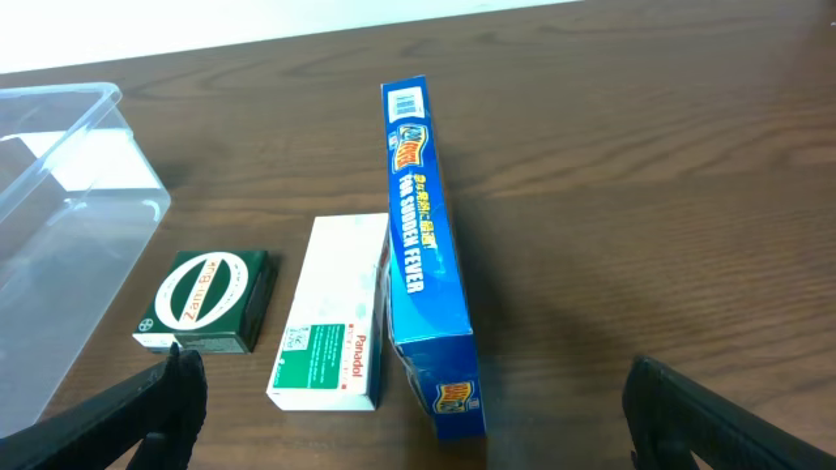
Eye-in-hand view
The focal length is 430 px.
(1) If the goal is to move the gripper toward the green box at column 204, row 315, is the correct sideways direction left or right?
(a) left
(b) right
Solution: a
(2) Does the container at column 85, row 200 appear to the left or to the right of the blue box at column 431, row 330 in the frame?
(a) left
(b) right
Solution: a
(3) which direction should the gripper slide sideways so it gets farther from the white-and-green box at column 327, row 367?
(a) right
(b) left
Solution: a
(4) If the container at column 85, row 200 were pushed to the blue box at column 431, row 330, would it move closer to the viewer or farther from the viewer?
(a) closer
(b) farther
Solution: a
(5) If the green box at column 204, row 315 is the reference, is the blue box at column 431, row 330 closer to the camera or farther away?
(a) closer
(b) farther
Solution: a
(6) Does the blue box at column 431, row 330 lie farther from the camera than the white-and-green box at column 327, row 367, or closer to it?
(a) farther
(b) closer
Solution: b
